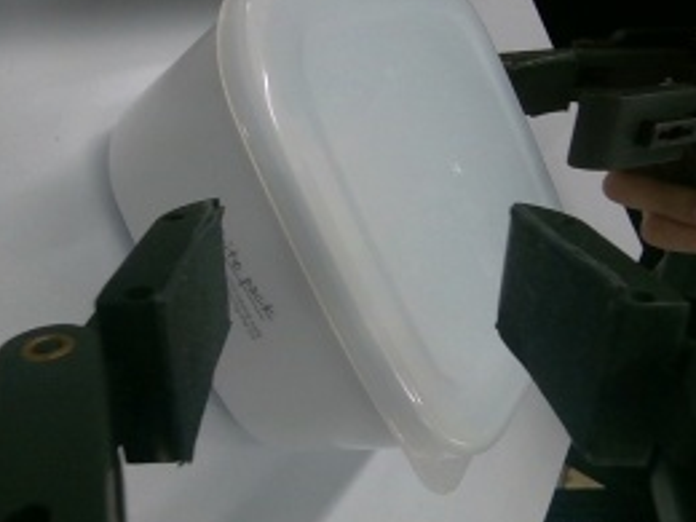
Can you see whether the surface at column 689, row 236 or the surface at column 277, row 456 is farther from the camera? Format: JSON
Answer: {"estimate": "surface at column 689, row 236"}
Can the camera see the box right now? Format: JSON
Answer: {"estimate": true}
